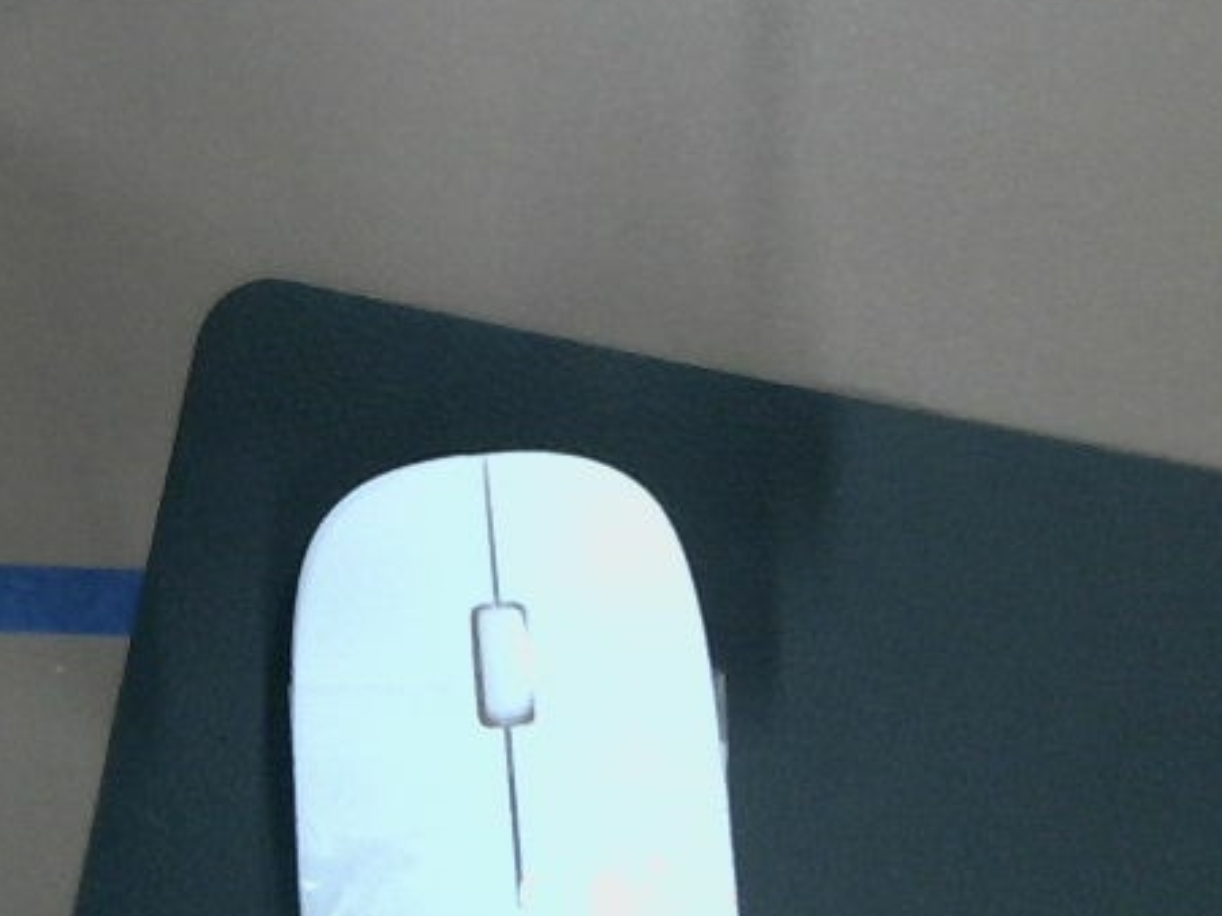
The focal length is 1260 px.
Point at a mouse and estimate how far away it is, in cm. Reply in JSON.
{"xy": [508, 733], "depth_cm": 16.5}
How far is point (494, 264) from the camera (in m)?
0.187
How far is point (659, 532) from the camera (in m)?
0.172
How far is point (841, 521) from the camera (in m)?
0.188
